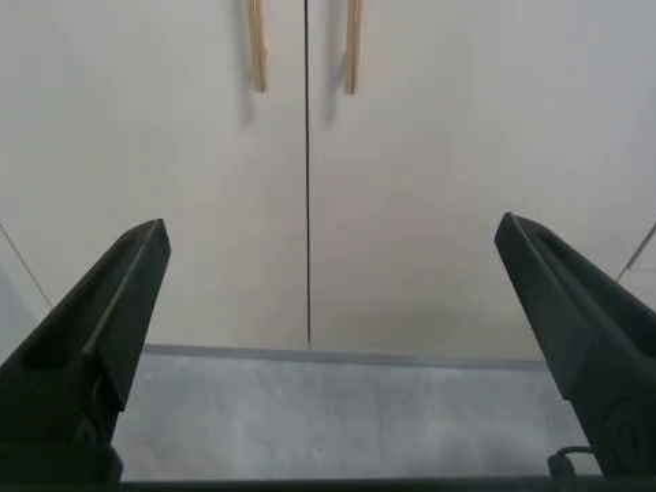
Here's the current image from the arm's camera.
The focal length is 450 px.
**Question:** Depth of the spot at (390, 249) from the viewer, in cm? Leave out the unit.
**Answer:** 51.8

**Question:** distance from camera to the spot at (186, 447), in cm? Leave out the unit.
**Answer:** 66.5

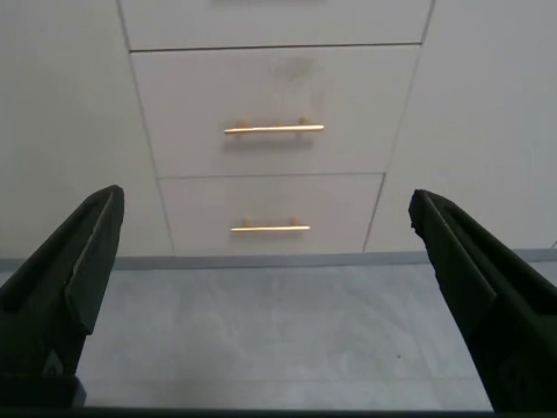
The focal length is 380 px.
**Question:** Depth of the spot at (369, 247) from the viewer, in cm? Leave out the unit.
**Answer:** 85.6

**Question:** distance from camera to the spot at (288, 137), in cm? Leave out the unit.
**Answer:** 62.3

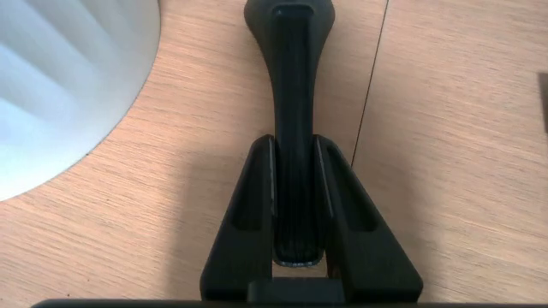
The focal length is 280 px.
**Question:** Depth of the spot at (364, 157) from the viewer, in cm? Leave out the unit.
**Answer:** 11.5

**Question:** distance from camera to the spot at (530, 63), in cm? Leave out the unit.
**Answer:** 12.8

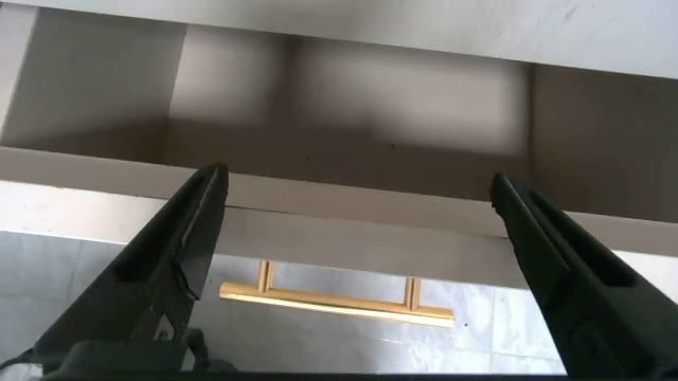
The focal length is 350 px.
**Question:** Depth of the spot at (225, 346) from the viewer, in cm? Leave out the unit.
**Answer:** 60.7

**Question:** distance from camera to the spot at (257, 331), in cm? Leave out the unit.
**Answer:** 59.9

